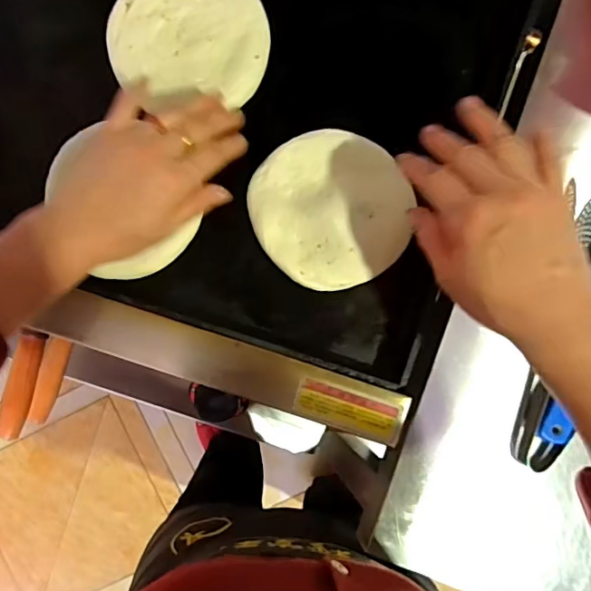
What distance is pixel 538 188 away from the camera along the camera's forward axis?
0.339 meters

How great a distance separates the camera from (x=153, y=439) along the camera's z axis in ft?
4.085

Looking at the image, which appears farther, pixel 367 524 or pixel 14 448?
pixel 14 448

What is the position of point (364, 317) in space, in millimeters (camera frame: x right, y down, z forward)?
(55, 21, 456)

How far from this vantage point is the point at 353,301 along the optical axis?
0.459 metres

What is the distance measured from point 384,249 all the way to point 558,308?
14.6cm

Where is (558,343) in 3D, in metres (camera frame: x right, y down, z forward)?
(0.146, 0.029, 0.324)

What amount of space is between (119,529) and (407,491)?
95.5cm

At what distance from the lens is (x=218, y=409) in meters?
0.593

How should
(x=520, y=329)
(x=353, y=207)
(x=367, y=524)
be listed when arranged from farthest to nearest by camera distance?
(x=367, y=524) → (x=353, y=207) → (x=520, y=329)

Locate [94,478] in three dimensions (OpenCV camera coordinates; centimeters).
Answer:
(-50.6, 46.3, 121.7)

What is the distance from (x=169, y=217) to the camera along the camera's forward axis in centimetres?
36.6

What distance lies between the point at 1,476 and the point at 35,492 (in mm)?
131

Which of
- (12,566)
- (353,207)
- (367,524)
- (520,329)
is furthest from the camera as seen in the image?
(12,566)

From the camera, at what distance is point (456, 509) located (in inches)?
30.01

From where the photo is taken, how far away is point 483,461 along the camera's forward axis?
755 millimetres

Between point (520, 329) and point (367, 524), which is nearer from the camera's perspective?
point (520, 329)

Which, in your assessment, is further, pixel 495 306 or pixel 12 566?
pixel 12 566

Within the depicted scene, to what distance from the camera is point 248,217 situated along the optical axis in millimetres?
448

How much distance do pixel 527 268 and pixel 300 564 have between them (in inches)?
8.44

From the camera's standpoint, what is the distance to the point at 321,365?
0.418 meters

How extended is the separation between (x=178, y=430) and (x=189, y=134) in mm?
1004

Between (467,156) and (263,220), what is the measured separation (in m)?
0.155
